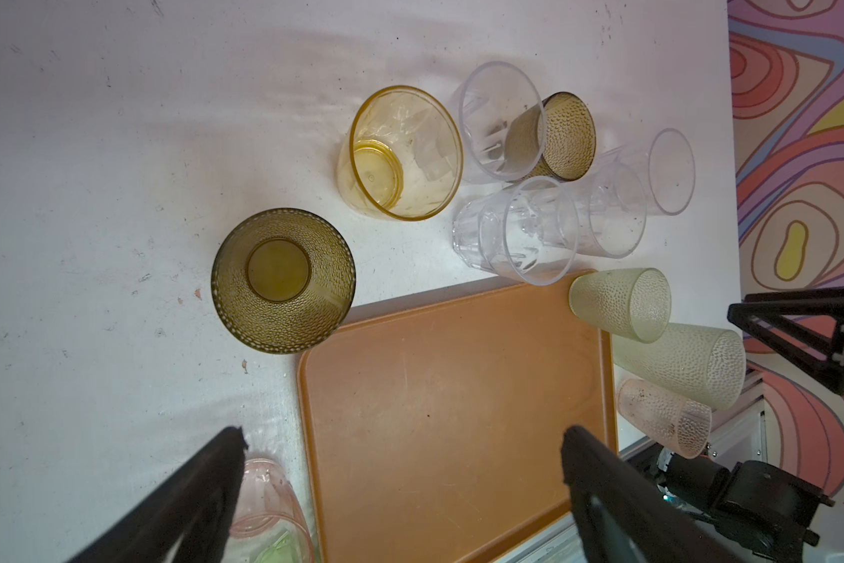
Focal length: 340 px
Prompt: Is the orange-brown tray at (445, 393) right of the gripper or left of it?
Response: right

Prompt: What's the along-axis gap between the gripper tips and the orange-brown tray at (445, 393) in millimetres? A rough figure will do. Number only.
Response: 183

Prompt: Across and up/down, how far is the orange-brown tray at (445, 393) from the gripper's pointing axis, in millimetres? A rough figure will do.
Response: right 46; down 178

